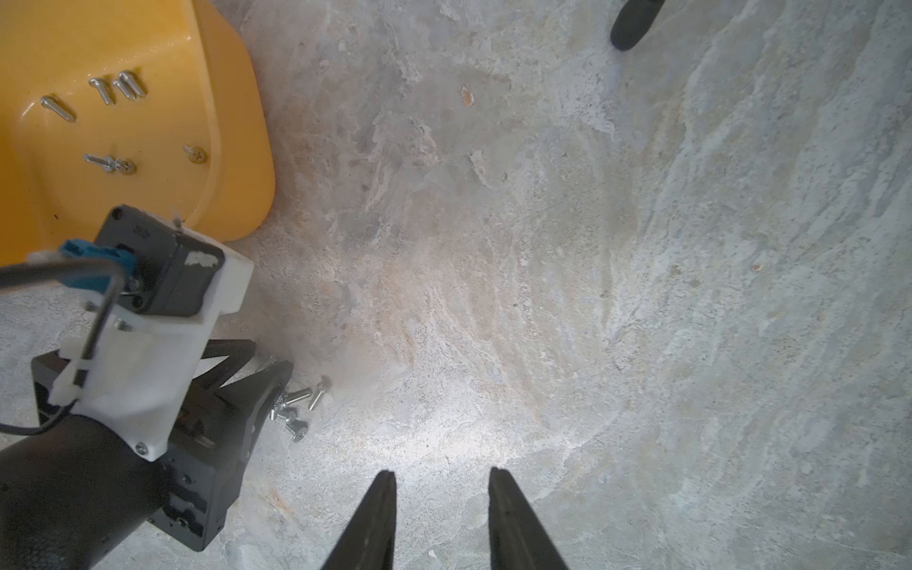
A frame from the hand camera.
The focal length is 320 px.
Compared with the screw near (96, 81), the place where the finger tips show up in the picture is lower.
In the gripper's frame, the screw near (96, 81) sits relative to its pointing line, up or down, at 0.12 meters up.
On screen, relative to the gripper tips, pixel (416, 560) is lower.
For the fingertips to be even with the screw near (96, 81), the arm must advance 0.22 meters.
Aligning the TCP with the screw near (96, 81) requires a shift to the left.
